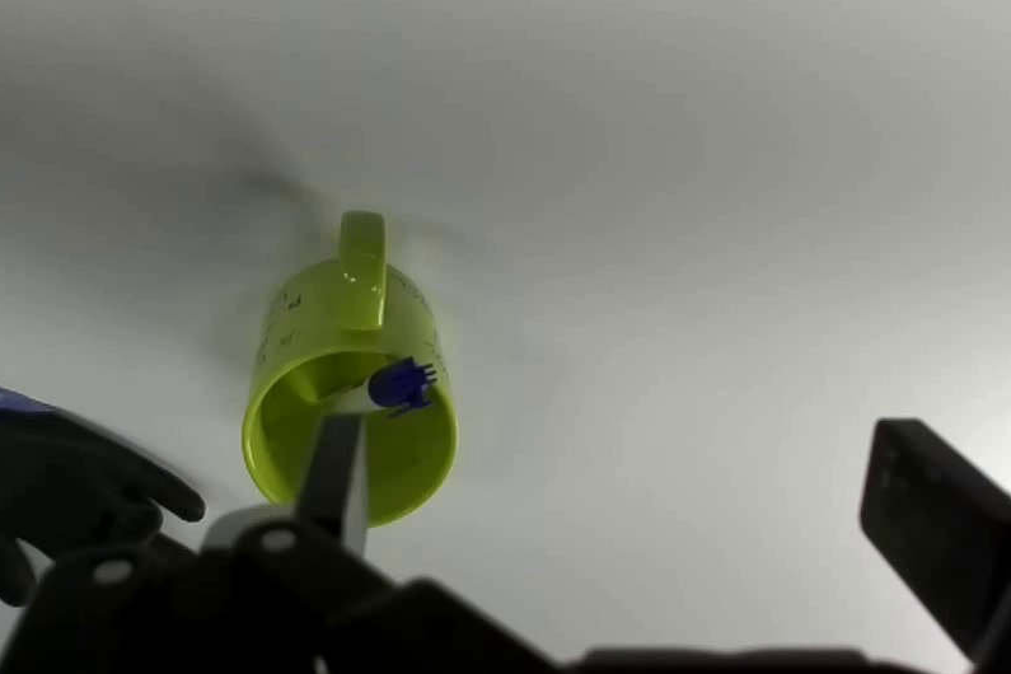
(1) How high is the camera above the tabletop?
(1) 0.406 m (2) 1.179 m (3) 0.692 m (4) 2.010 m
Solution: (1)
